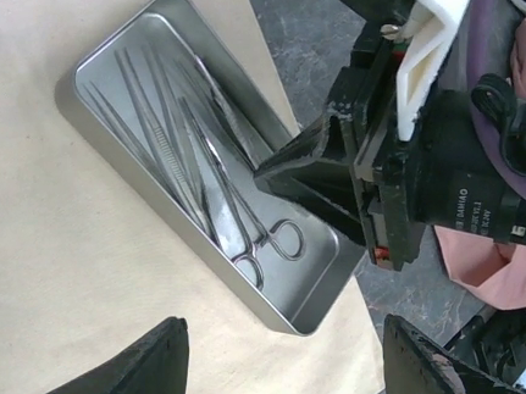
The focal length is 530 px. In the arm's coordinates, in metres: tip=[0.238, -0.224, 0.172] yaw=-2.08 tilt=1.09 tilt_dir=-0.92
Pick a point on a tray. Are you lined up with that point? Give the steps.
Tray: pixel (169, 35)
Where the gripper would land, going straight down: (100, 313)
Error right in the picture ≈ 0.035 m
Error up in the picture ≈ 0.159 m
Picture right, in the arm's axes = (cos(yaw), sin(yaw)) = (cos(-2.08), sin(-2.08)) = (-0.487, -0.873)
Picture up, in the arm's axes = (-sin(yaw), cos(yaw)) = (0.873, -0.487)
Move = error right * picture right + error up * picture up = 0.035 * (-0.487, -0.873) + 0.159 * (0.873, -0.487) = (0.122, -0.108) m
New position = tip + move = (0.238, -0.224) + (0.122, -0.108) = (0.360, -0.332) m
Distance to move = sqrt(0.122^2 + (-0.108)^2) = 0.163 m
Lined up (within 0.02 m)? 0.163 >= 0.02, so no
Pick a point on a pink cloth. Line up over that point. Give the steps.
Pink cloth: pixel (513, 276)
Where the gripper would land, going straight down: (100, 313)
Error right in the picture ≈ 0.360 m
Error up in the picture ≈ 0.024 m
Picture right, in the arm's axes = (cos(yaw), sin(yaw)) = (cos(-2.08), sin(-2.08)) = (-0.487, -0.873)
Picture up, in the arm's axes = (-sin(yaw), cos(yaw)) = (0.873, -0.487)
Move = error right * picture right + error up * picture up = 0.360 * (-0.487, -0.873) + 0.024 * (0.873, -0.487) = (-0.154, -0.326) m
New position = tip + move = (0.238, -0.224) + (-0.154, -0.326) = (0.084, -0.550) m
Distance to move = sqrt((-0.154)^2 + (-0.326)^2) = 0.361 m
Lined up before the move (within 0.02 m)? 0.361 >= 0.02, so no
